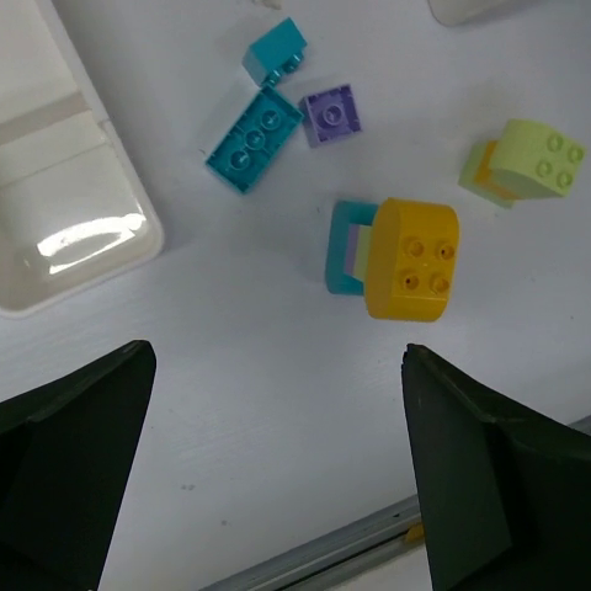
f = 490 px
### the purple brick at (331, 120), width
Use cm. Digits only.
3.5

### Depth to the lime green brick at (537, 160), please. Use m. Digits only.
0.284

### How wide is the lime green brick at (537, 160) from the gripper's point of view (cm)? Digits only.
5.1

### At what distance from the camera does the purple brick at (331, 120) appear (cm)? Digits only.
31.2

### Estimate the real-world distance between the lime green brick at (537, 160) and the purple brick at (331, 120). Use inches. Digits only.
5.0

